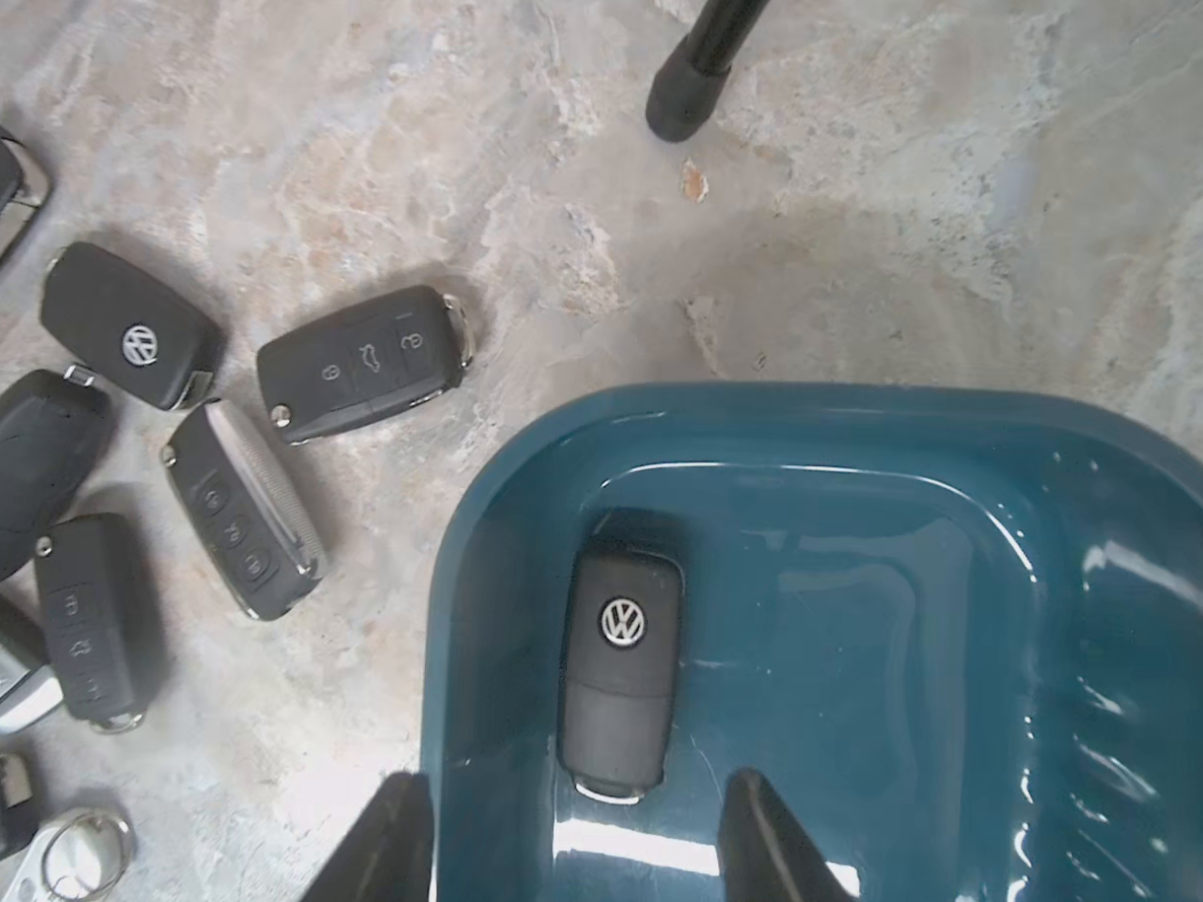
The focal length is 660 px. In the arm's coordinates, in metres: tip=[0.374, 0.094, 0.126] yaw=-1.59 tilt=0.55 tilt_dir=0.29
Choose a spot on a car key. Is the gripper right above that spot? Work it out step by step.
Car key: pixel (622, 664)
Spot straight below the gripper: (634, 632)
Offset right in the image: about -0.003 m
Offset up in the image: about -0.009 m
Image right, in the arm's axes = (cos(yaw), sin(yaw)) = (cos(-1.59), sin(-1.59)) = (-0.019, -1.000)
Image up, in the arm's axes = (-sin(yaw), cos(yaw)) = (1.000, -0.019)
Move = offset right * image right + offset up * image up = -0.003 * (-0.019, -1.000) + (-0.009) * (1.000, -0.019) = (-0.009, 0.003) m
Target = tip + move = (0.374, 0.094) + (-0.009, 0.003) = (0.365, 0.097) m
Length of the move = sqrt((-0.009)^2 + 0.003^2) = 0.009 m
Lined up (within 0.02 m)? 0.009 < 0.02, so yes
